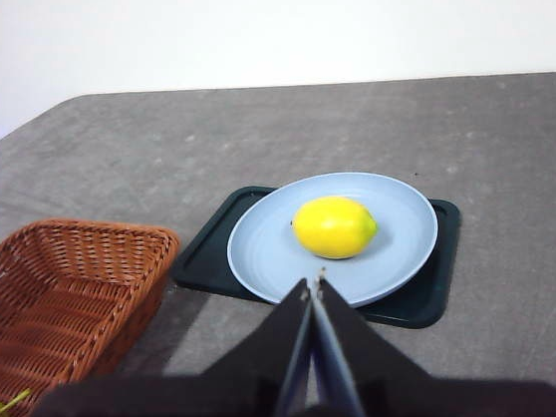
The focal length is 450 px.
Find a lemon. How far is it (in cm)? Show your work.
Pixel: (334, 226)
Opposite edges: (292, 227), (377, 227)
Apparent span = 377 - 292 = 85 px
Actual span ≈ 7.6 cm
Distance from the camera = focal length * actual span / apparent span = 450 * 7.6 / 85 = 40.2 cm
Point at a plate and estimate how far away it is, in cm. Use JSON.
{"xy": [405, 215], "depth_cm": 44.1}
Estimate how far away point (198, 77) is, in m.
0.864
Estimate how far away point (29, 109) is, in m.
1.051
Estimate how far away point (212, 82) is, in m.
0.861
